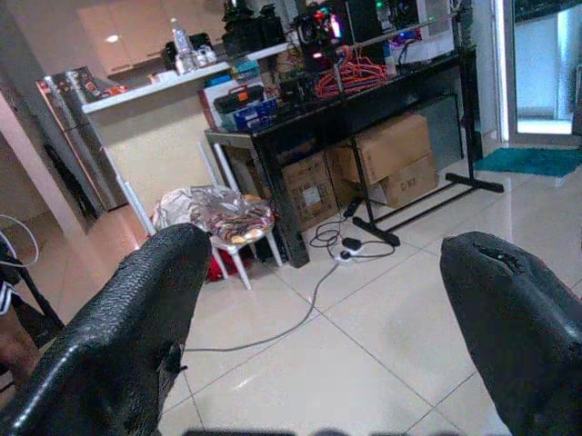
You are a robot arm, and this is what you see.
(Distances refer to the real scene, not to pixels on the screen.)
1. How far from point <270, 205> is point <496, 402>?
5.4 feet
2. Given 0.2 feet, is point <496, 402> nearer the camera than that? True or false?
False
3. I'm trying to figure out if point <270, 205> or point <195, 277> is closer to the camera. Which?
Point <195, 277>
